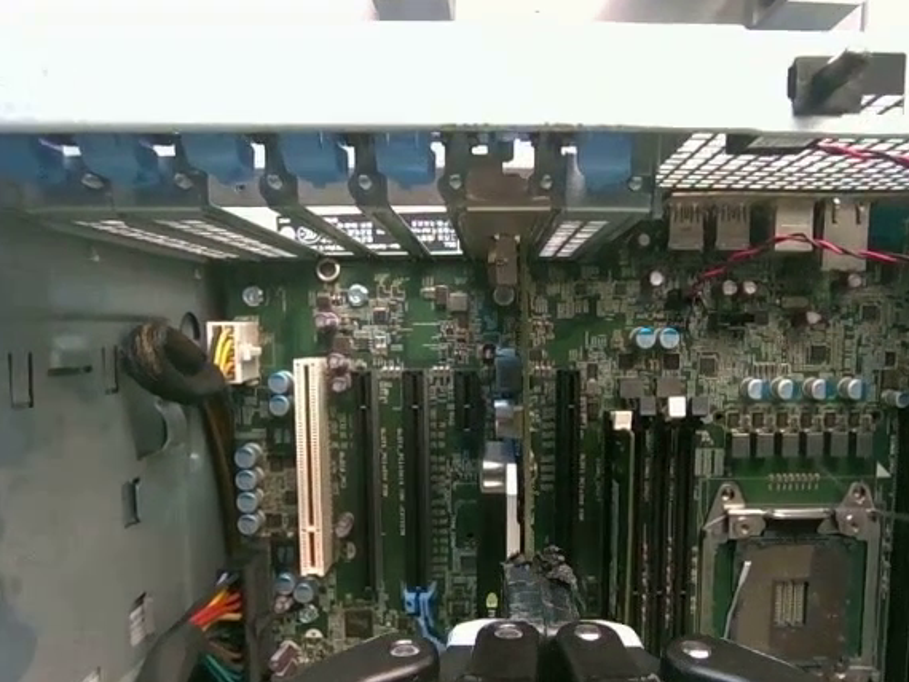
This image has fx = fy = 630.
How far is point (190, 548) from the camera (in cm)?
23.3
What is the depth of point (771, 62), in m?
0.10
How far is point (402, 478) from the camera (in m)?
0.26
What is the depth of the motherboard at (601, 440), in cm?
26.0
